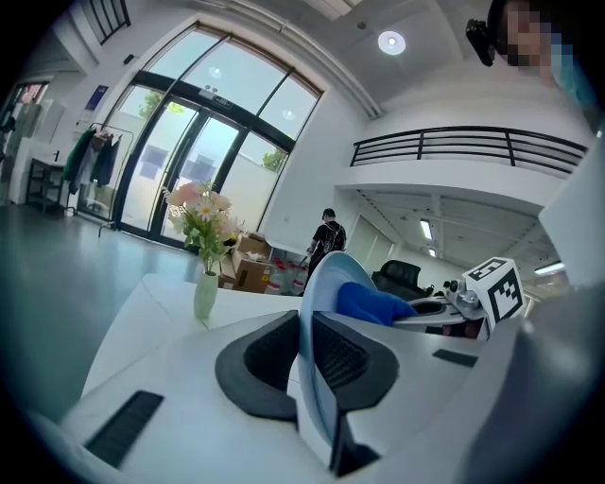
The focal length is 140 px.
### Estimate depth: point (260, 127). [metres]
2.204

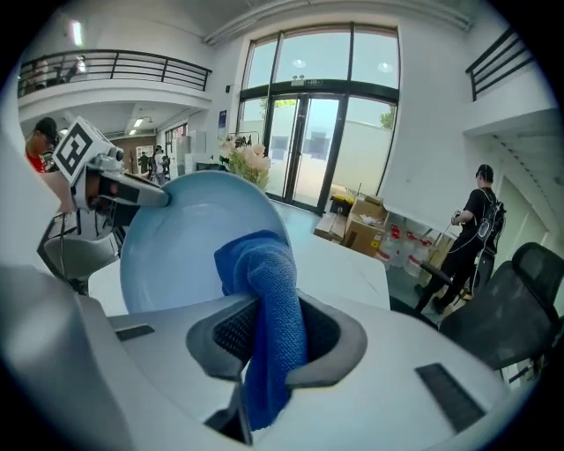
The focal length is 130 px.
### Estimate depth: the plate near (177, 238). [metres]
0.182

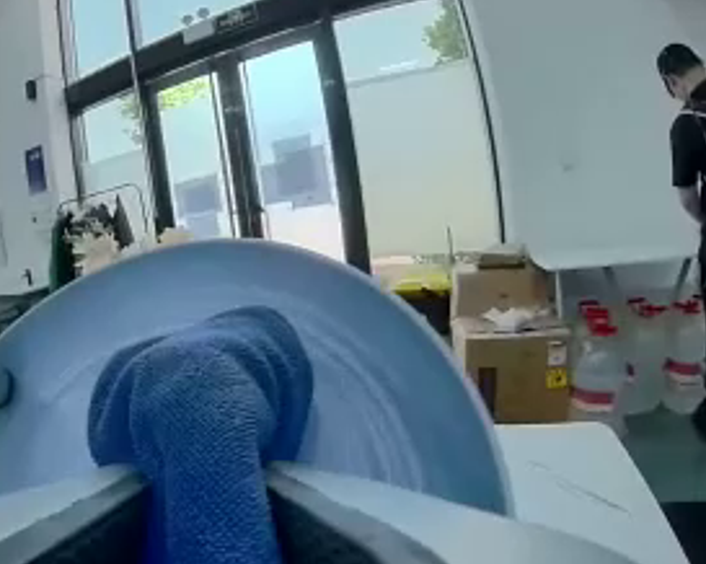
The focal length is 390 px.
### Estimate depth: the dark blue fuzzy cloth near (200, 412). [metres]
0.080

